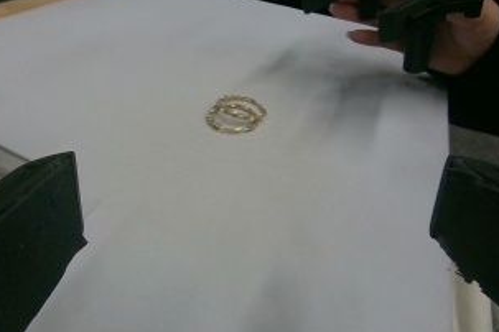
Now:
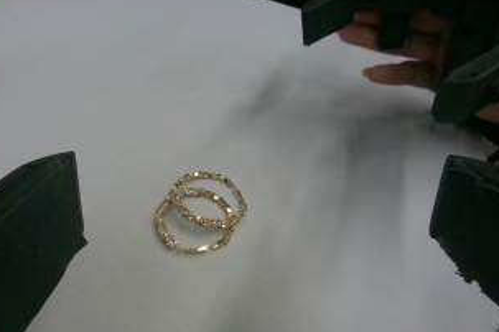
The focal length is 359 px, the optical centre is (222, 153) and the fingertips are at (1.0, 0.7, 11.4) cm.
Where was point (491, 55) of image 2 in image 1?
out of view
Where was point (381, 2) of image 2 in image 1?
out of view
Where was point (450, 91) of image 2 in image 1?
[384, 15]
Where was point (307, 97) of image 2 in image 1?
[312, 64]
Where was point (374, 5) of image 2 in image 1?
out of view
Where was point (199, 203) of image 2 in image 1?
[235, 110]
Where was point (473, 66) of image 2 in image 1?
[397, 4]
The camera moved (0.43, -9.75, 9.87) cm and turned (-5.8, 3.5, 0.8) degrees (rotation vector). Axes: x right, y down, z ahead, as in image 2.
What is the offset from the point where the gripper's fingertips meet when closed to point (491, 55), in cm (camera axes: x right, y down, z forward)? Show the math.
Match in image 1: out of view, so can't triangulate
Depth ≈ 15.5 cm
Right of the camera ≈ 11.8 cm
Down from the camera ≈ -4.3 cm
Offset = (right, down, depth) − fingertips = (11.8, -4.3, 15.5) − (1.0, 0.7, 11.4) = (10.8, -5.0, 4.1) cm
Would the fingertips close on that exact spot? no
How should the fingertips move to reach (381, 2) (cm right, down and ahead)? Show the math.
Match in image 1: out of view, so can't triangulate
Depth ≈ 22.1 cm
Right of the camera ≈ 9.9 cm
Down from the camera ≈ -9.4 cm
Offset = (right, down, depth) − fingertips = (9.9, -9.4, 22.1) − (1.0, 0.7, 11.4) = (8.9, -10.1, 10.7) cm
Would the fingertips close on that exact spot? no
